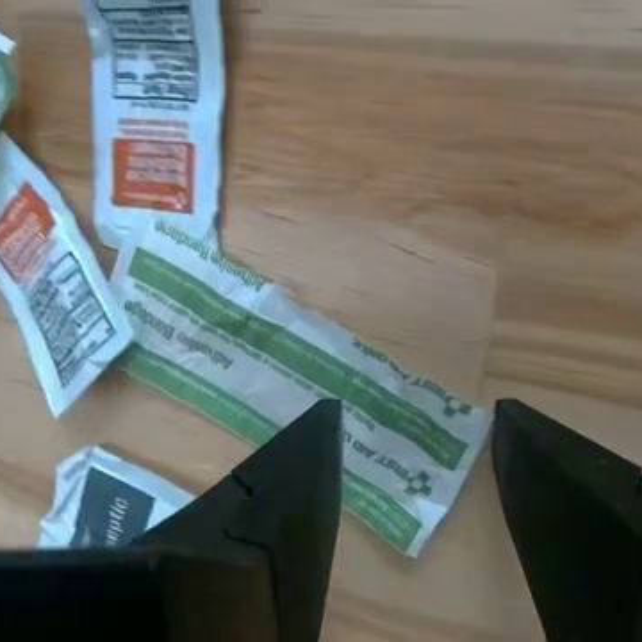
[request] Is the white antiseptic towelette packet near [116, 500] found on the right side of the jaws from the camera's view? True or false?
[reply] False
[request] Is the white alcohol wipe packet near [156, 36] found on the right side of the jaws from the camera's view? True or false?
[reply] False
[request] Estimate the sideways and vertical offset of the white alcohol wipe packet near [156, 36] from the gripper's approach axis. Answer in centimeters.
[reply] Left 5.1 cm; up 6.8 cm
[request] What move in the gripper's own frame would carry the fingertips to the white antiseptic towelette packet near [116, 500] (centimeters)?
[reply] Left 6.5 cm; down 2.3 cm; forward 0.5 cm
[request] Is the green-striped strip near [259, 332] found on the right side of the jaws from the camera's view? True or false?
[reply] False
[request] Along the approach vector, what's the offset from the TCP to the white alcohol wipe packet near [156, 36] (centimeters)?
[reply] 2.4 cm
